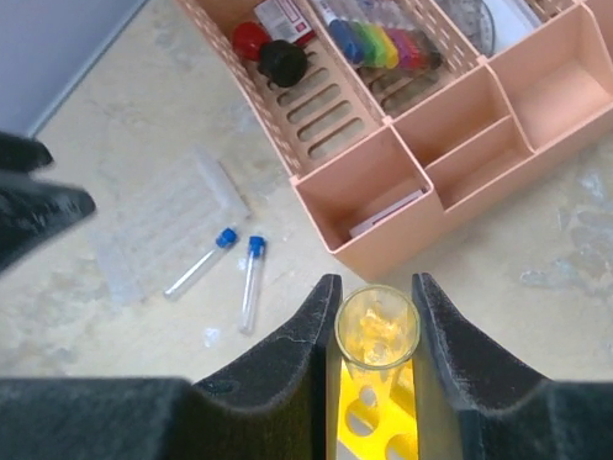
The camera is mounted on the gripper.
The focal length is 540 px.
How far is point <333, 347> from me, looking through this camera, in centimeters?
It's roughly 10.3 centimeters from the lens.
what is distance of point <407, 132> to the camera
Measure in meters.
Estimated at 0.392 meters.
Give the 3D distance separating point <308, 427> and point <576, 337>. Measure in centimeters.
approx 35.6 centimeters
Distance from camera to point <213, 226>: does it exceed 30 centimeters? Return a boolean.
true
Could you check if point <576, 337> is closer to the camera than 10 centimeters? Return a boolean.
false
